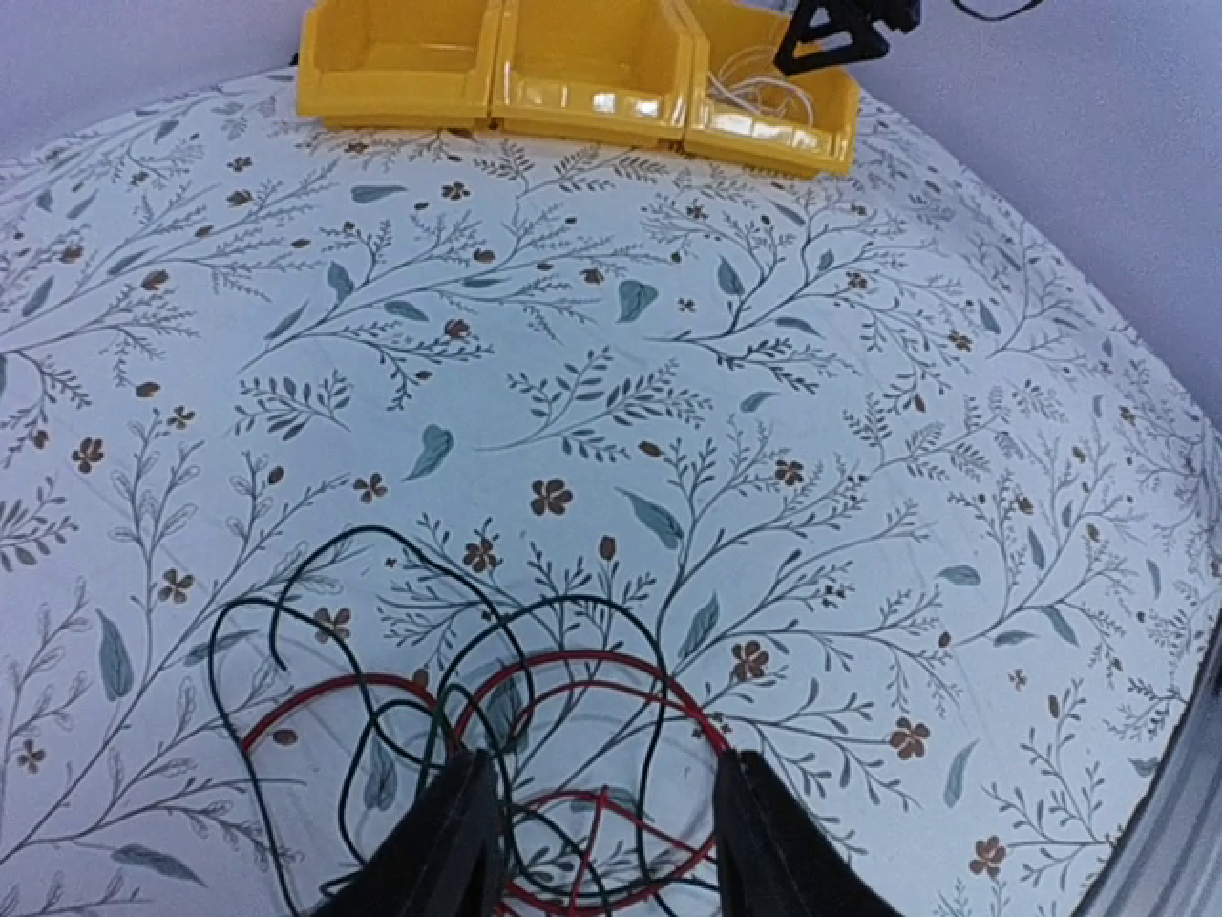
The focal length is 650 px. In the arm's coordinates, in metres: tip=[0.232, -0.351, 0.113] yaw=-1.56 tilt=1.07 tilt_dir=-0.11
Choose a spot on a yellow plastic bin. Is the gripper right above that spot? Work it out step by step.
Yellow plastic bin: at (396, 77)
Spot straight below the gripper: (535, 810)
Error right in the image ≈ -0.112 m
Error up in the image ≈ 0.357 m
Image right, in the arm's axes = (cos(yaw), sin(yaw)) = (cos(-1.56), sin(-1.56)) = (0.011, -1.000)
Image up, in the arm's axes = (-sin(yaw), cos(yaw)) = (1.000, 0.011)
Move = error right × image right + error up × image up = -0.112 × (0.011, -1.000) + 0.357 × (1.000, 0.011) = (0.356, 0.116) m
New position = tip + move = (0.232, -0.351) + (0.356, 0.116) = (0.588, -0.235) m
Length of the move = √(0.356² + 0.116²) = 0.374 m
Lined up (within 0.02 m)? 0.374 ≥ 0.02, so no
